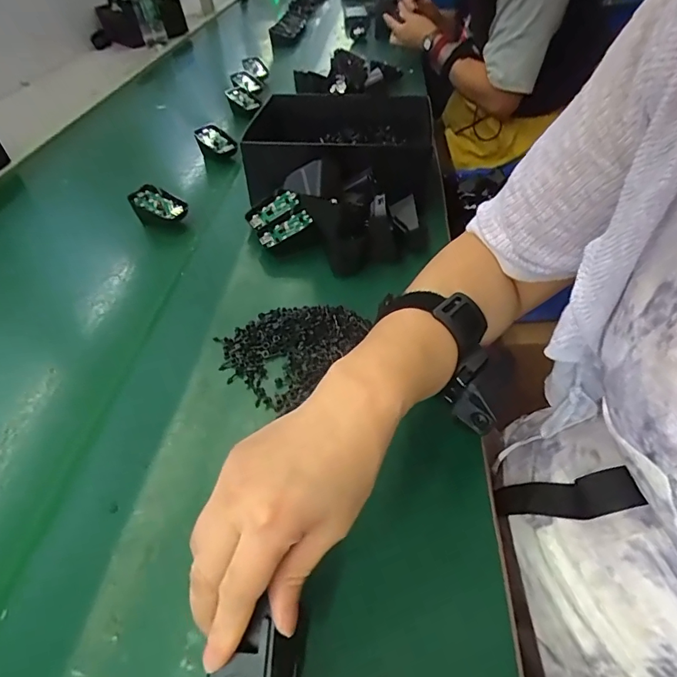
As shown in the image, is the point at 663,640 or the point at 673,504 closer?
the point at 673,504

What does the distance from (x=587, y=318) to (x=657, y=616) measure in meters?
0.17

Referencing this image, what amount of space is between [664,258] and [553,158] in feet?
0.32

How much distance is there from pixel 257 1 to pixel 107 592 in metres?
1.73

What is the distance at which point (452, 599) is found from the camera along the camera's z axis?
10.88 inches

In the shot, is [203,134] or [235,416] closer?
[235,416]

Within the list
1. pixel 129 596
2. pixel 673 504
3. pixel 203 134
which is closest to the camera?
pixel 673 504

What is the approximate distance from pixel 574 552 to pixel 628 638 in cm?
4.8

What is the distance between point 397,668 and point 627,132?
309 mm

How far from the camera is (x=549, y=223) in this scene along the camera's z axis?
0.28 metres

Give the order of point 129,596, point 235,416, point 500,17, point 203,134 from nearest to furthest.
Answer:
point 129,596, point 235,416, point 203,134, point 500,17

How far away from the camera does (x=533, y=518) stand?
0.32m

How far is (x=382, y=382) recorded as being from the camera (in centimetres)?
24.7

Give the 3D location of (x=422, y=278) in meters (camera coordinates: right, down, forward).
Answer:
(0.064, -0.045, 0.344)

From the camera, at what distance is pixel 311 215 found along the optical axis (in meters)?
0.51

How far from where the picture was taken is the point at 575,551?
289mm

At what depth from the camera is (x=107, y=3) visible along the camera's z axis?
1108mm

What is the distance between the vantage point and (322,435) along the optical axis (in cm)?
22.6

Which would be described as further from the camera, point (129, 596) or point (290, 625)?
point (129, 596)

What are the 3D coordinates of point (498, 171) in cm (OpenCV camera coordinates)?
(33.8, -35.3, 96.5)

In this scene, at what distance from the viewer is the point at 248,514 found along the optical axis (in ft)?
0.67

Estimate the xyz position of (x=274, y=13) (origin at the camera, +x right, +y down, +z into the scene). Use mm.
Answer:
(-211, -1075, 1505)

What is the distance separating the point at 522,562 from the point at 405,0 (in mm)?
1023
